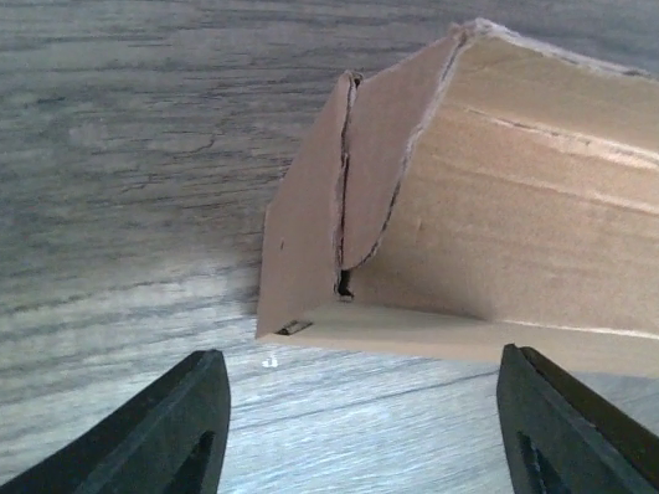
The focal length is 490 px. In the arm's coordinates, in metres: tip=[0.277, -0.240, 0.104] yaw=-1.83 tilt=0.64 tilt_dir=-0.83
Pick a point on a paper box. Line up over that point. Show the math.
Paper box: at (487, 195)
Spot straight below the gripper: (271, 315)
Error right in the image: about 0.023 m
Error up in the image: about 0.036 m
Image right, in the arm's axes = (cos(yaw), sin(yaw)) = (cos(-1.83), sin(-1.83)) = (-0.256, -0.967)
Image up, in the arm's axes = (-sin(yaw), cos(yaw)) = (0.967, -0.256)
Move = error right * image right + error up * image up = 0.023 * (-0.256, -0.967) + 0.036 * (0.967, -0.256) = (0.029, -0.031) m
Goal = tip + move = (0.277, -0.240) + (0.029, -0.031) = (0.306, -0.271) m
Distance to move = sqrt(0.029^2 + (-0.031)^2) = 0.042 m
Already lined up (within 0.02 m)? 0.042 >= 0.02, so no
